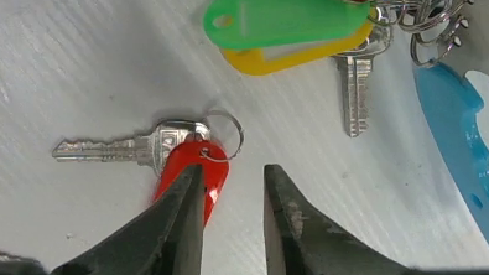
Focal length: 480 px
If the arm is centered on the toothed metal key at 150,149 and needs to be centered on the yellow plastic key tag at 251,62, does it move right or left in the camera view? Right.
To make the toothed metal key at 150,149 bump the yellow plastic key tag at 251,62 by a sideways shove, should the shove go rightward or leftward, as the camera sees it? Rightward.
